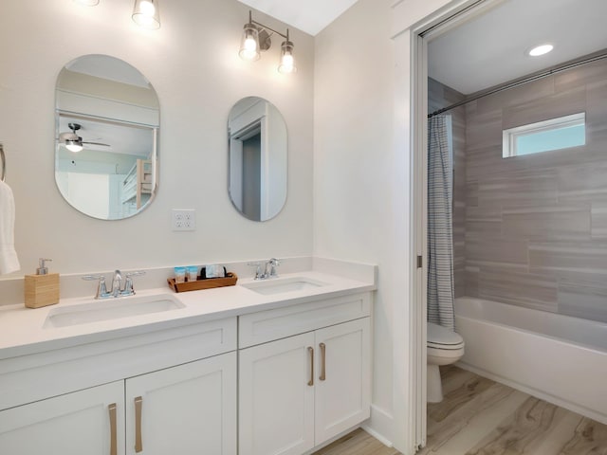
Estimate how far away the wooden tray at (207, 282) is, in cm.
153.3
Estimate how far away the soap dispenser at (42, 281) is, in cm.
119.5
